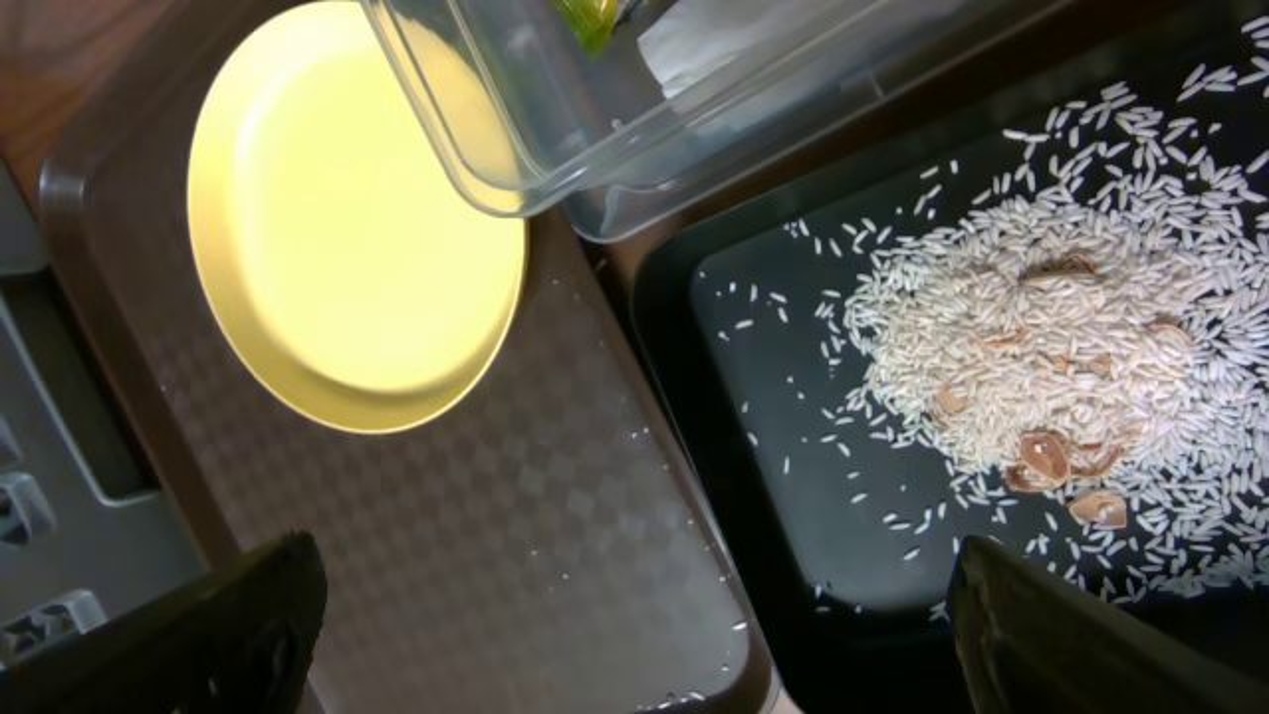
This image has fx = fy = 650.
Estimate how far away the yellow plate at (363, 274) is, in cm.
30.2
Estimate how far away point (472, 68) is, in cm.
25.3
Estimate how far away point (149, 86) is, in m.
0.33
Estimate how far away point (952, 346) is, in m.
0.22
